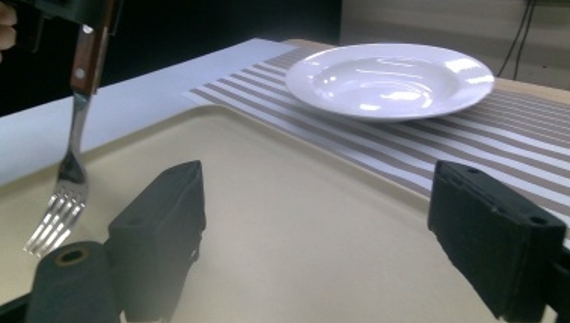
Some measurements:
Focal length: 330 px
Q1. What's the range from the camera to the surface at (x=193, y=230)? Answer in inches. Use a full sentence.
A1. The distance between the lens and the surface at (x=193, y=230) is 3.3 in.

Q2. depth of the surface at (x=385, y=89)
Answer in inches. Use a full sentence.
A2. Measured from the camera, the surface at (x=385, y=89) is 14.9 in away.

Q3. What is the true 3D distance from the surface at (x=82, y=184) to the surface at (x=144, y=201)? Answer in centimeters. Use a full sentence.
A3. The distance of the surface at (x=82, y=184) from the surface at (x=144, y=201) is about 14.9 cm.

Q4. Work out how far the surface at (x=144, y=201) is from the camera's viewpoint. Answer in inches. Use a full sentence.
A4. The camera sees the surface at (x=144, y=201) at a depth of 2.9 in.

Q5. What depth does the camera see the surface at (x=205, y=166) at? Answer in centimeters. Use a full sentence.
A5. Seen from the camera, the surface at (x=205, y=166) lies at a depth of 28.8 cm.

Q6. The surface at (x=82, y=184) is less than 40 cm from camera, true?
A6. yes

